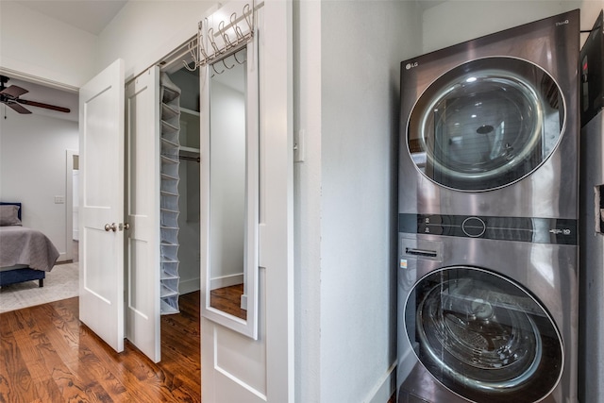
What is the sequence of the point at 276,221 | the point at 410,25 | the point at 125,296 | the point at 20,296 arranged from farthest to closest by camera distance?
the point at 20,296, the point at 125,296, the point at 410,25, the point at 276,221

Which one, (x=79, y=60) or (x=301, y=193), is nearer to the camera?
(x=301, y=193)

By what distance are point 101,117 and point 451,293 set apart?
269 centimetres

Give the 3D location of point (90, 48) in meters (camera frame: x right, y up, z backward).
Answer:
(-1.98, 1.43, -2.60)

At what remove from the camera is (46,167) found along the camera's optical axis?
196 inches

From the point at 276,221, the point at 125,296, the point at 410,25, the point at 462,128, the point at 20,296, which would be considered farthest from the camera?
the point at 20,296

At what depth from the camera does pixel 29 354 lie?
2006 mm

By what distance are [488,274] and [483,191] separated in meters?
0.36

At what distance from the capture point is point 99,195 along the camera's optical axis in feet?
7.29

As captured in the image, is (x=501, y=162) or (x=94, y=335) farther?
(x=94, y=335)

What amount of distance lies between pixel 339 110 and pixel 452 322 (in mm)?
1110

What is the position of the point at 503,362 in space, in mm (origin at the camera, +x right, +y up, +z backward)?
(868, -695, -1198)

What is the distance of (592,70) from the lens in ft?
3.60

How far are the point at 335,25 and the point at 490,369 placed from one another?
159 centimetres

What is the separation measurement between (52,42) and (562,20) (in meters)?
3.45

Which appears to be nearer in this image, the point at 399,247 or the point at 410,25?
the point at 399,247

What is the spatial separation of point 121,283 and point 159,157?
97cm

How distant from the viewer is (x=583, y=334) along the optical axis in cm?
117

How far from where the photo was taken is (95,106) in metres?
2.28

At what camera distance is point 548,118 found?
43.2 inches

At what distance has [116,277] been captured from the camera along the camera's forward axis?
202cm

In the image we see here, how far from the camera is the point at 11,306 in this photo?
291 centimetres

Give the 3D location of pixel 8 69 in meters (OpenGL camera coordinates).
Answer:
(-2.24, 1.01, -2.12)
